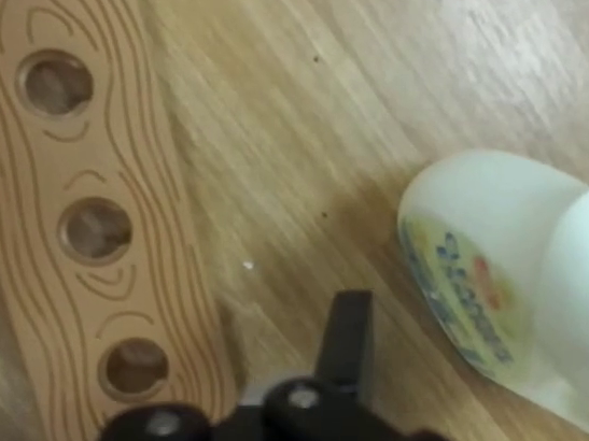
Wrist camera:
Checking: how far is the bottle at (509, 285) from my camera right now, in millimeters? 137 mm
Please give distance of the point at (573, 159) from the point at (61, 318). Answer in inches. 5.1 in
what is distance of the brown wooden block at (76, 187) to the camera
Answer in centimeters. 17.2 cm
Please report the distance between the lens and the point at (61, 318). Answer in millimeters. 174 mm
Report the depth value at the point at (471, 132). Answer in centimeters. 19.6 cm
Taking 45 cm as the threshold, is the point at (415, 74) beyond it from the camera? No
